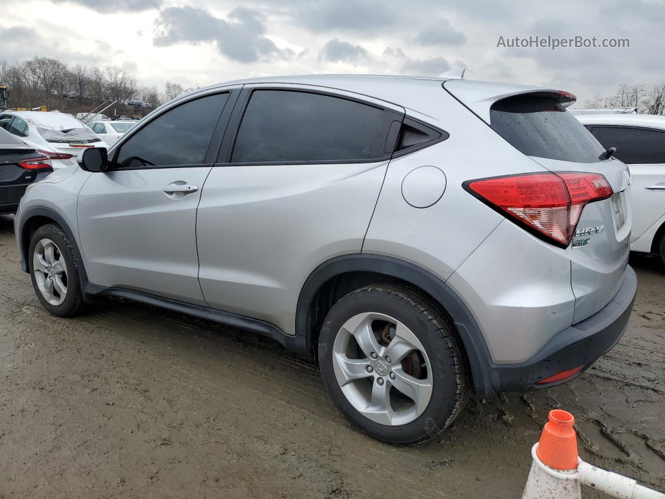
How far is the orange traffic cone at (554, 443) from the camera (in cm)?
172.6
